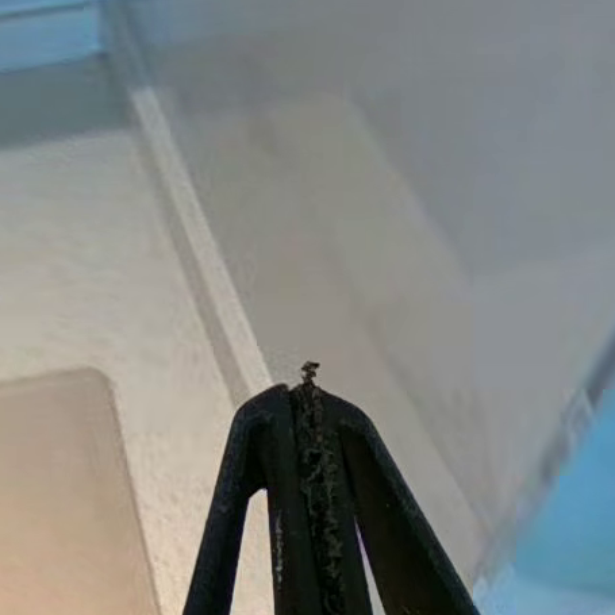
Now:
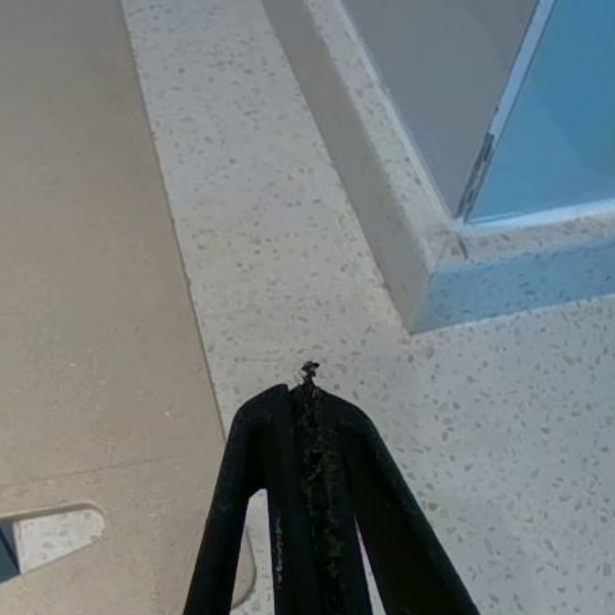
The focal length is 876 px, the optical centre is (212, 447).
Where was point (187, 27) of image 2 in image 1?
[181, 461]
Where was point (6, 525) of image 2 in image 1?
out of view
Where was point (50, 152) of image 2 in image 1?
[69, 608]
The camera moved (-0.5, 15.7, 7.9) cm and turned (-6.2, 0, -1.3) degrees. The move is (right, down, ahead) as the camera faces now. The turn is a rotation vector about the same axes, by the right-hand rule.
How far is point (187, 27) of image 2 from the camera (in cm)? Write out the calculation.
In image 1: (181, 461)
Lens distortion: small
With the camera's turn undone = (181, 461) rotated by (6.2, 0, 1.3) degrees = (182, 365)
Disparity in y = 365 − 27 = 338 px
Pixels from centre = 365 − 447 = -82 px
Depth = (focal length × move down − pixels from centre × move ahead) / disparity = (876 × 15.7 − (-82) × 7.9) / 338 = (13753.2 − (-647.8)) / 338 = 14401 / 338 = 42.6 cm
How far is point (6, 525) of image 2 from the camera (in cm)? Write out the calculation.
In image 1: out of view, so can't triangulate
Estimated depth ≈ 31.1 cm
